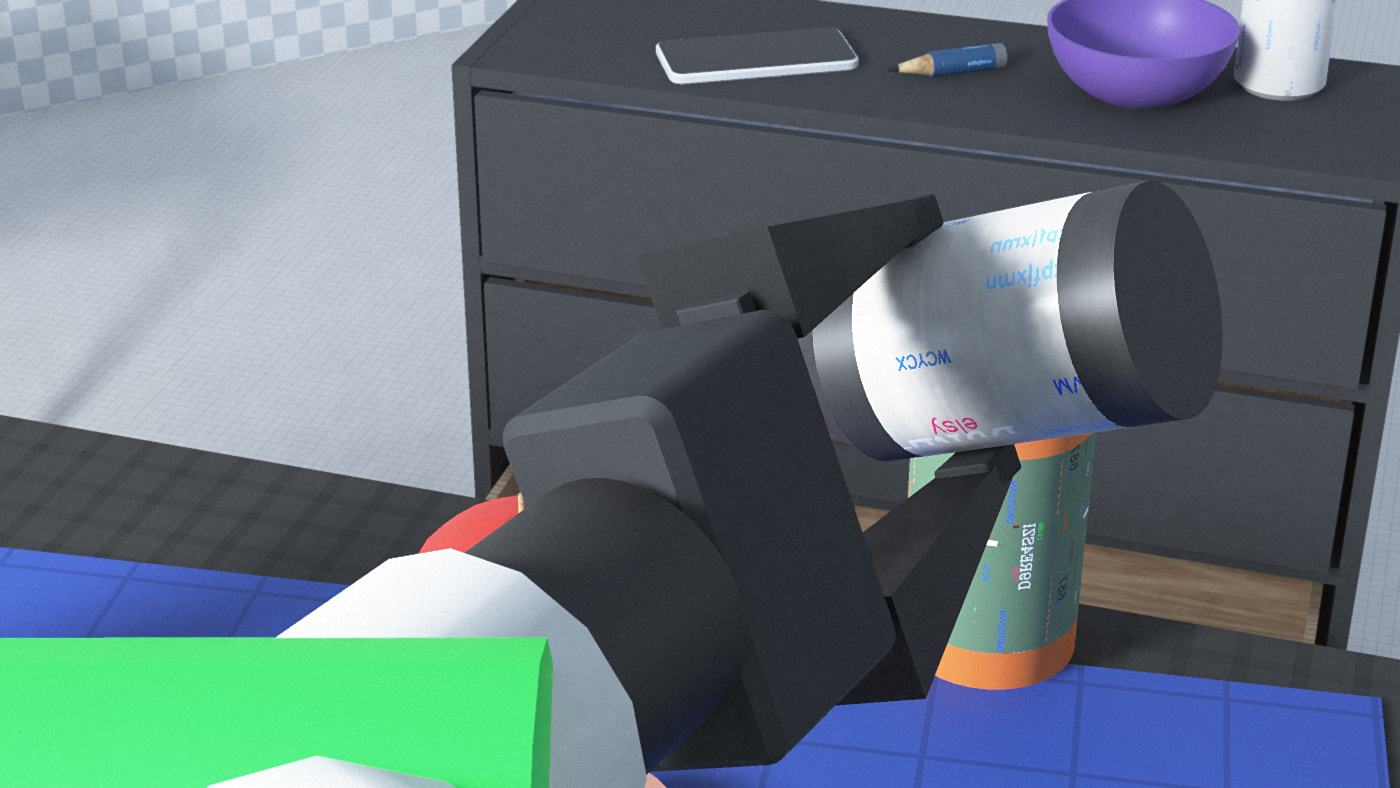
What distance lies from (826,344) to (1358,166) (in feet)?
3.77

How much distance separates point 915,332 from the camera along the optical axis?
0.60 meters

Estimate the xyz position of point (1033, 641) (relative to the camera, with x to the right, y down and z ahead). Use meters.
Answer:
(0.111, 0.082, 0.807)

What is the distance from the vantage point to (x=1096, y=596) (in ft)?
6.57

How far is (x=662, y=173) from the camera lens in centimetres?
180.0

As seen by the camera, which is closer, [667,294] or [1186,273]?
[667,294]

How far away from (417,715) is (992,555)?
16.93 inches

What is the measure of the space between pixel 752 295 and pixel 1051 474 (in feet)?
0.86

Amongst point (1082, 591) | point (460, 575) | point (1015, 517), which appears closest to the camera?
point (460, 575)

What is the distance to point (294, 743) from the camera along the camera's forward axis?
375 millimetres

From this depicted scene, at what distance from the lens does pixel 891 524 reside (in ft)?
1.96

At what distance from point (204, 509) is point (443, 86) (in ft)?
8.39

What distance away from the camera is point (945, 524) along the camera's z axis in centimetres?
58.5

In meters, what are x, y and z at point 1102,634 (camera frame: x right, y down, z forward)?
(0.140, 0.084, 0.845)

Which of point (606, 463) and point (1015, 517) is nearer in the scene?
point (606, 463)

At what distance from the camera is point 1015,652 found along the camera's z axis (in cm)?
80.7

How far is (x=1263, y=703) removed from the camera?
80.8 centimetres
